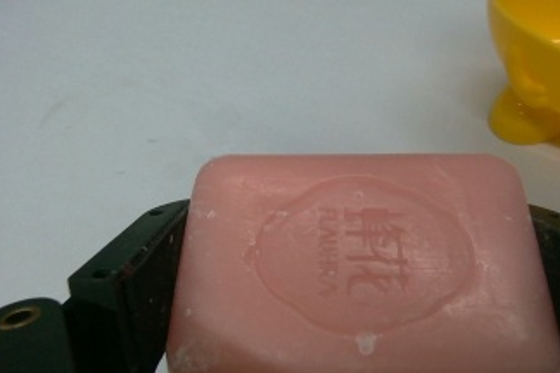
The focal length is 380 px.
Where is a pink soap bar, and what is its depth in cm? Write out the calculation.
Location: (362, 287)
Edges: (180, 275), (543, 275)
Apparent size = 543 - 180 = 363 px
Actual size: about 7.3 cm
Distance from the camera = focal length * actual size / apparent size = 380 * 7.3 / 363 = 7.6 cm
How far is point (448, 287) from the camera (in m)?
0.07
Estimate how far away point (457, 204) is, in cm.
7.9
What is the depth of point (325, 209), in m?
0.08
